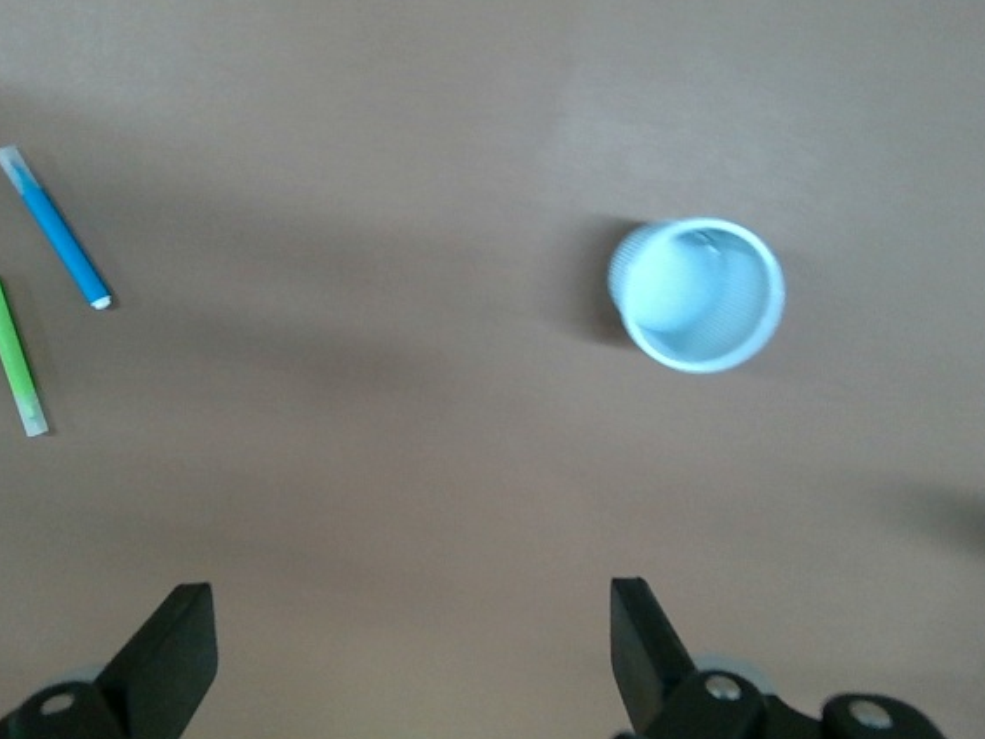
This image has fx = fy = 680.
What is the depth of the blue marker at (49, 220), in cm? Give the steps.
Real span ≈ 13.1 cm
Edges: (3, 148), (104, 306)
Span in the image = √((104 - 3)² + (306 - 148)²) = 188 px
Depth = focal length × real span / span in the image = 680 × 13.1 / 188 = 47.4 cm
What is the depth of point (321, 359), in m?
0.513
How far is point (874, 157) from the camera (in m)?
0.448
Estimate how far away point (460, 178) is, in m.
0.473
